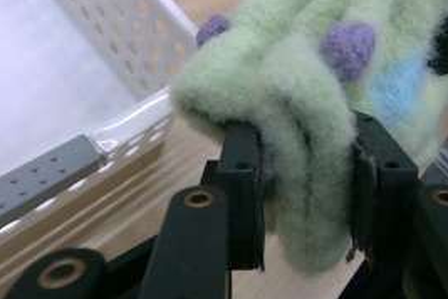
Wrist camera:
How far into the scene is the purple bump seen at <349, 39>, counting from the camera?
Roughly 9 cm.

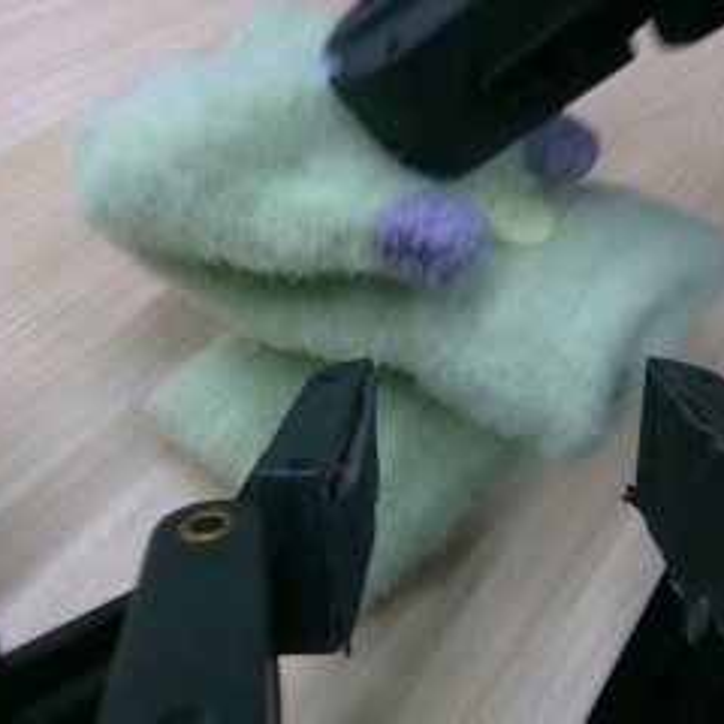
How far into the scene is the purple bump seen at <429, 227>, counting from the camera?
Roughly 9 cm.

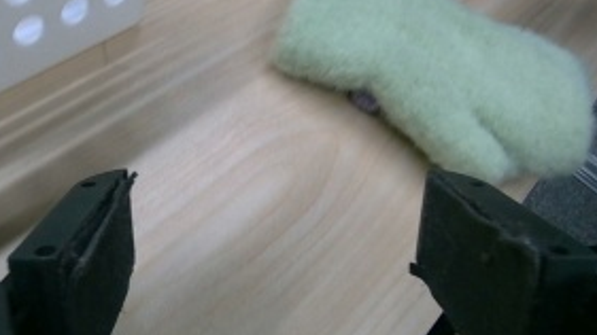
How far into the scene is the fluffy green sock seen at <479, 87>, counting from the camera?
Roughly 16 cm.

